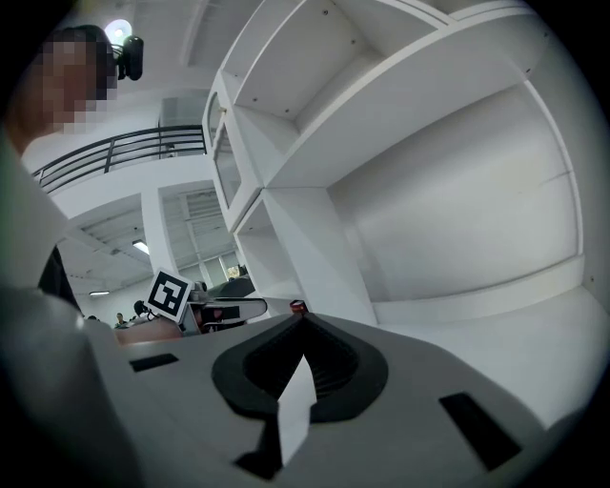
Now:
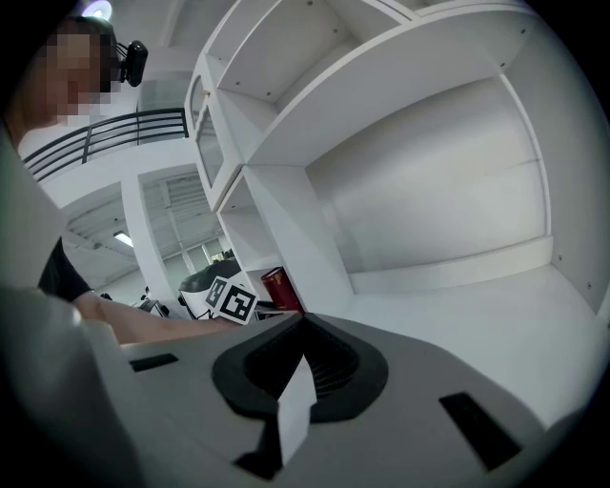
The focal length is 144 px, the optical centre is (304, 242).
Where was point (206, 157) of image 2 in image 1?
[223, 175]
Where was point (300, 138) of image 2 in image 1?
[324, 159]
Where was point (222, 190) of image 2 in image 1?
[240, 212]
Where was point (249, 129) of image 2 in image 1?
[267, 148]
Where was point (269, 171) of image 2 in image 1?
[289, 194]
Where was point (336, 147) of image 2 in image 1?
[359, 166]
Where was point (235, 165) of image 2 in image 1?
[254, 188]
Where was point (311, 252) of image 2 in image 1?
[333, 282]
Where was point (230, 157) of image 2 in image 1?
[248, 179]
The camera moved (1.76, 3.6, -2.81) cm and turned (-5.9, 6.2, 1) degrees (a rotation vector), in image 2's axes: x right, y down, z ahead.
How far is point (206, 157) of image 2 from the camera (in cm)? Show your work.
Match in image 1: (223, 175)
Lens distortion: too large to triangulate
Depth by eye ≈ 42.0 cm
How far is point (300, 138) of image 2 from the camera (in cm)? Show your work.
Match in image 1: (324, 159)
Lens distortion: too large to triangulate
Depth by eye ≈ 28.8 cm
